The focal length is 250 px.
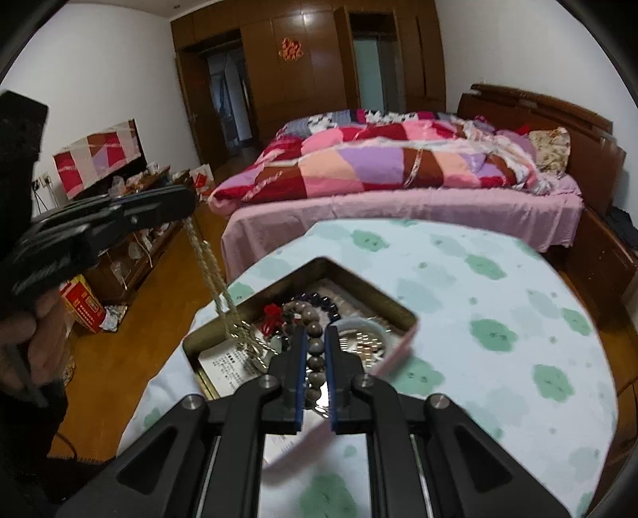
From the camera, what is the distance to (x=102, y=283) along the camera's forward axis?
3.653ft

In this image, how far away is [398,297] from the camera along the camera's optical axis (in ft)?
0.958

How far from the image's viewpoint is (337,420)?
0.067 metres

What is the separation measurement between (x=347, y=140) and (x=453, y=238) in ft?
2.769

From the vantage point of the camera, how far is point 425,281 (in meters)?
0.303

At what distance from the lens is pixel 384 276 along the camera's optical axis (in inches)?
12.60

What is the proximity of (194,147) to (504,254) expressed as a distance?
139.17 inches

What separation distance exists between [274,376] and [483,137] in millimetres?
1721

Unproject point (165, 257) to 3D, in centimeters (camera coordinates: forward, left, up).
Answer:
(158.9, 108.6, 11.0)

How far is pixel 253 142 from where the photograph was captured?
4079 millimetres

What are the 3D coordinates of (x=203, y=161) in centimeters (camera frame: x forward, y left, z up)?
(294.8, 151.1, 155.3)

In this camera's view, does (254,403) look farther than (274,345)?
No

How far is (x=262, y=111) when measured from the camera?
2.648 metres

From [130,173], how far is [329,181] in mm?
1781

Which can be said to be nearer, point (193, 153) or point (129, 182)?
point (129, 182)

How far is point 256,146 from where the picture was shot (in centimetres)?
386.9

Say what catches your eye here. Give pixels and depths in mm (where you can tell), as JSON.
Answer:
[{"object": "printed paper card", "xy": [227, 365], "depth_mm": 239}, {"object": "thin gold-coloured chain necklace", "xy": [217, 287]}, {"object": "pink outer wall", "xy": [397, 351], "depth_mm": 204}, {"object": "small red knotted ornament", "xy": [271, 313], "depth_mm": 252}]

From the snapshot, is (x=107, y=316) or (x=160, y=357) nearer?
(x=160, y=357)
